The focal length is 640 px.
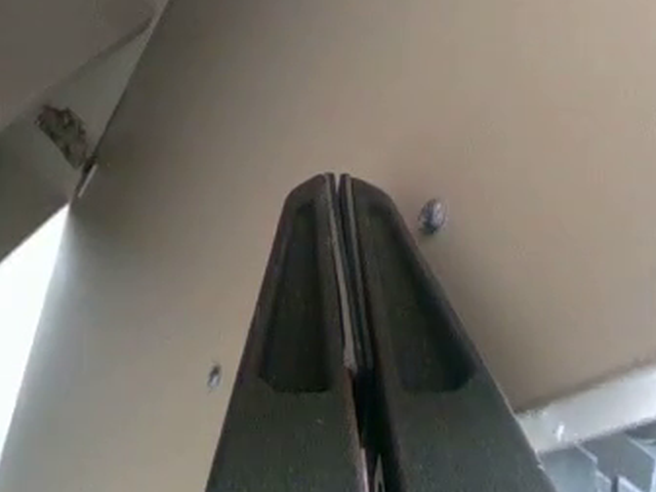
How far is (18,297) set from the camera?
0.719 m

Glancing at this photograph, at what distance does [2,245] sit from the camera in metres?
0.615

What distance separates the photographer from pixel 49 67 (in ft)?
1.364

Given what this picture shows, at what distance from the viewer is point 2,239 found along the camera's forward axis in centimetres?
61.7

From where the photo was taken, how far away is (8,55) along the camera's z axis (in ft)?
1.315
